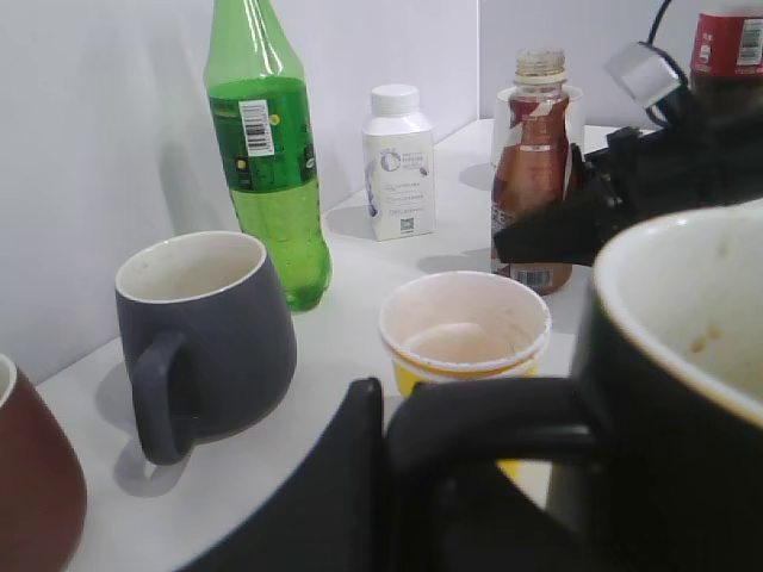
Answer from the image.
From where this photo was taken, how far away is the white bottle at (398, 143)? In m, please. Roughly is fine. Looks like 0.46 m.
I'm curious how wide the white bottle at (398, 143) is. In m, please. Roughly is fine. Just about 0.06 m.
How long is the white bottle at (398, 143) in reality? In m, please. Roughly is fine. 0.12 m or so.
